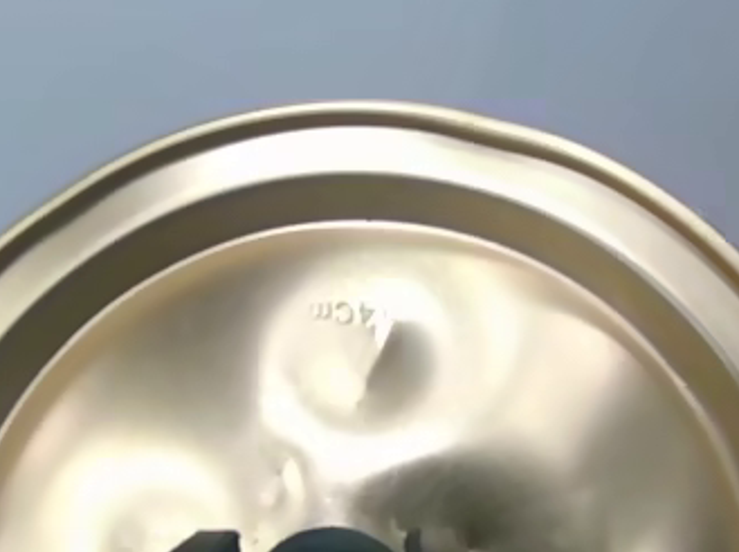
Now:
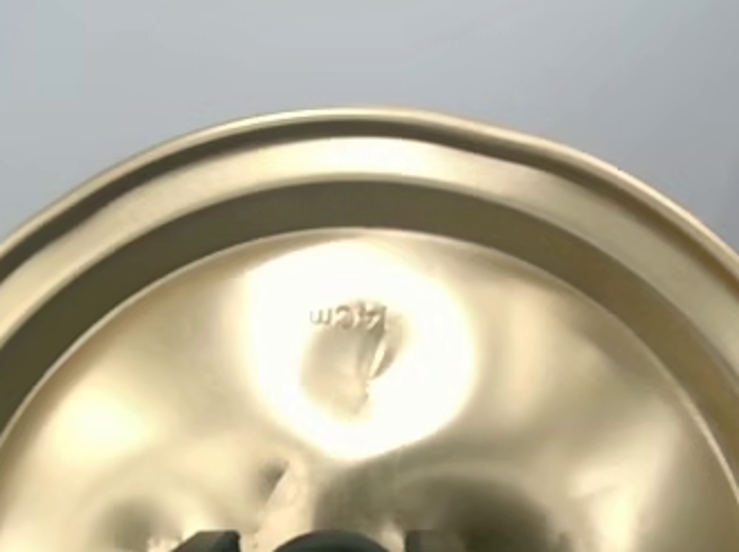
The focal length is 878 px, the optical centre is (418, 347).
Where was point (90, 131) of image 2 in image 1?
out of view
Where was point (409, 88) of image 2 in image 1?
out of view
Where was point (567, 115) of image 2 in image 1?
out of view
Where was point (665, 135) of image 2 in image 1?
out of view
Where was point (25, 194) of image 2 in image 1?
out of view
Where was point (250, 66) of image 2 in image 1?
out of view
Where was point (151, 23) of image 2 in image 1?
out of view
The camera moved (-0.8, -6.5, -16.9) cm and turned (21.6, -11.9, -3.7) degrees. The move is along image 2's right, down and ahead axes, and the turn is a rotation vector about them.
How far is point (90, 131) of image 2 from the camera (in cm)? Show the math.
Match in image 1: out of view, so can't triangulate
Estimated depth ≈ 49.6 cm
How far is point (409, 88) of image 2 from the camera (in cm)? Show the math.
Match in image 1: out of view, so can't triangulate
Estimated depth ≈ 55.5 cm
